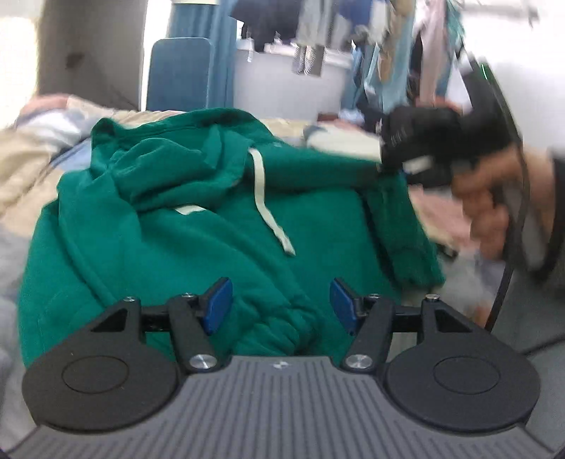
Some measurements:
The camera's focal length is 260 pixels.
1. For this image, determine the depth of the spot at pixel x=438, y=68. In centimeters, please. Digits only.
152
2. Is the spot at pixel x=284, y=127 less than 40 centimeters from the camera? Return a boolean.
False
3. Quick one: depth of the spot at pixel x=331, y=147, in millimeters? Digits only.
617
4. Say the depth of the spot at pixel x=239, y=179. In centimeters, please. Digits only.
38
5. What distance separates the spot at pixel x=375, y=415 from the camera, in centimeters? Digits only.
4
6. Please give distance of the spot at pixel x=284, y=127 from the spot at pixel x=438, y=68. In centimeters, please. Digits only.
160
